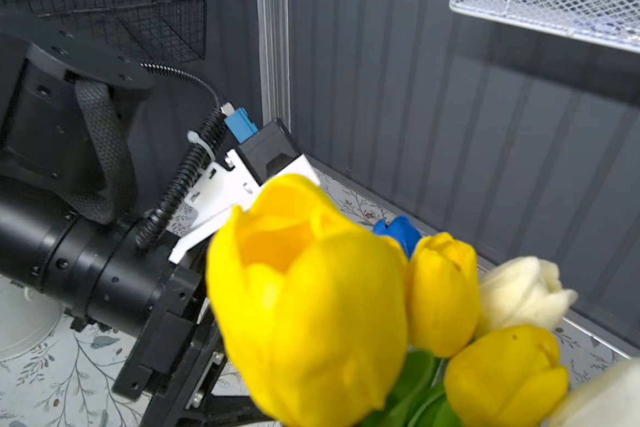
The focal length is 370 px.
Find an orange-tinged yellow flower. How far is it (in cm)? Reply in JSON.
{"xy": [315, 371], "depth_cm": 6.2}
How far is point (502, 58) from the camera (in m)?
0.486
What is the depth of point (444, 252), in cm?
15.1
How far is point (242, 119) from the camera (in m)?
0.218
